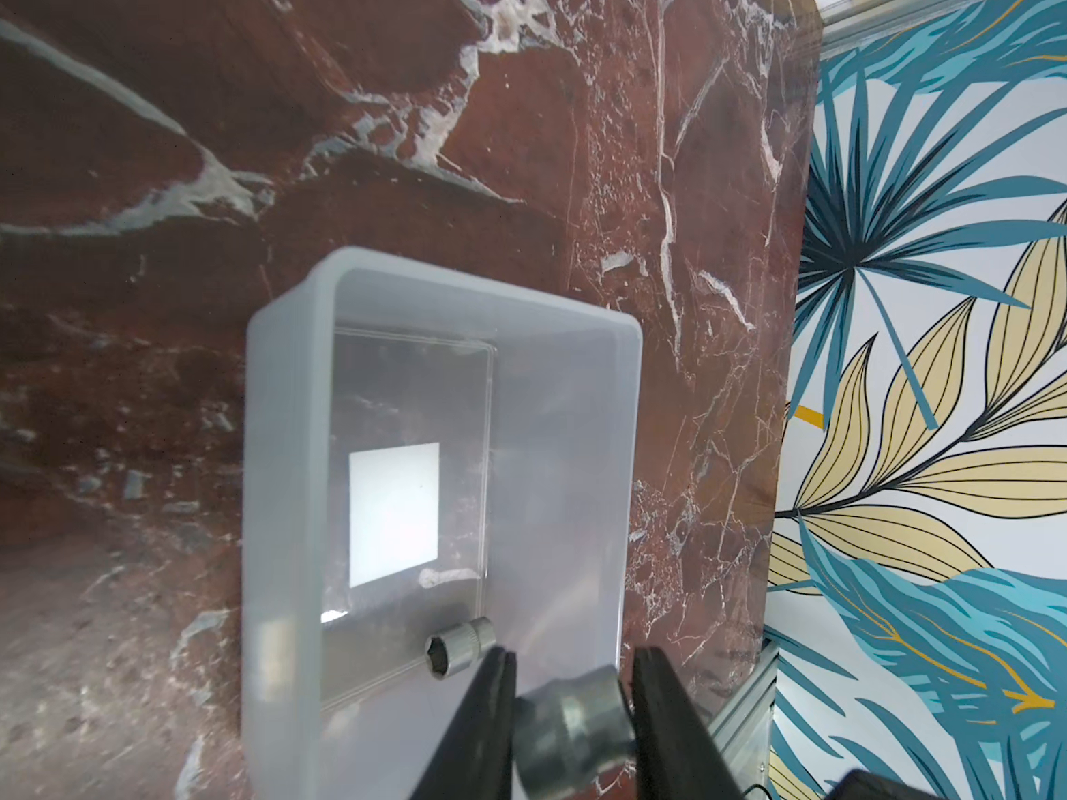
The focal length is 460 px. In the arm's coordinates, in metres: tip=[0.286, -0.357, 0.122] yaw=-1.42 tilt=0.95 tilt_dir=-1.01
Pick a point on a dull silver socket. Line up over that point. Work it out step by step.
Dull silver socket: pixel (574, 728)
Going straight down, the gripper lands at: (340, 536)
Offset right in the picture ≈ -0.012 m, after correcting for the viewing angle (in raw pixels, the point is right of the landing spot)
Offset up in the picture ≈ 0.000 m
Picture right, in the arm's axes = (cos(yaw), sin(yaw)) = (cos(-1.42), sin(-1.42)) = (0.150, -0.989)
Picture up, in the arm's axes = (-sin(yaw), cos(yaw)) = (0.989, 0.150)
Move = offset right * picture right + offset up * picture up = -0.012 * (0.150, -0.989) + 0.000 * (0.989, 0.150) = (-0.002, 0.012) m
Goal = tip + move = (0.286, -0.357) + (-0.002, 0.012) = (0.284, -0.345) m
Distance to move = sqrt((-0.002)^2 + 0.012^2) = 0.012 m
Lined up before the move (within 0.02 m)? 0.012 < 0.02, so yes
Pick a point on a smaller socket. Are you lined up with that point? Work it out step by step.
Smaller socket: pixel (462, 645)
Going straight down, the gripper lands at: (340, 536)
Offset right in the picture ≈ 0.036 m
Offset up in the picture ≈ -0.050 m
Picture right, in the arm's axes = (cos(yaw), sin(yaw)) = (cos(-1.42), sin(-1.42)) = (0.150, -0.989)
Picture up, in the arm's axes = (-sin(yaw), cos(yaw)) = (0.989, 0.150)
Move = offset right * picture right + offset up * picture up = 0.036 * (0.150, -0.989) + (-0.050) * (0.989, 0.150) = (-0.044, -0.043) m
Goal = tip + move = (0.286, -0.357) + (-0.044, -0.043) = (0.242, -0.400) m
Distance to move = sqrt((-0.044)^2 + (-0.043)^2) = 0.062 m
Lined up (within 0.02 m)? 0.062 >= 0.02, so no
